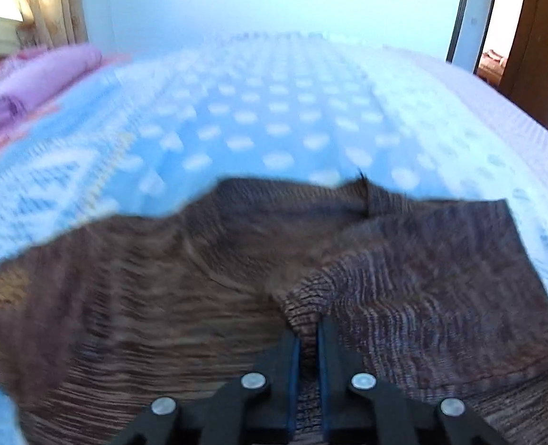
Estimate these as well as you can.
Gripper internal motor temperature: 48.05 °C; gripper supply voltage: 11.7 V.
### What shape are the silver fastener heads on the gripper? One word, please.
Round

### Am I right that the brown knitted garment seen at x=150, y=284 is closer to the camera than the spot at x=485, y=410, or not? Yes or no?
No.

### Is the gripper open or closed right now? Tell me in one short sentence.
The gripper is closed, pinching some fabric.

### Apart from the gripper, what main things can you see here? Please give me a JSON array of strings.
["brown garment", "blue patterned bedspread", "rolled pink-purple cloth"]

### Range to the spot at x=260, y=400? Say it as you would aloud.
Seven centimetres.

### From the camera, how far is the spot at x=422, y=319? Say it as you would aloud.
Fifteen centimetres.

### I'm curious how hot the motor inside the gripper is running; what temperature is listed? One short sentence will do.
The gripper's internal motor temperature is 48.05 °C.

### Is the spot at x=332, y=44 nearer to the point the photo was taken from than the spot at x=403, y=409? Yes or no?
No.

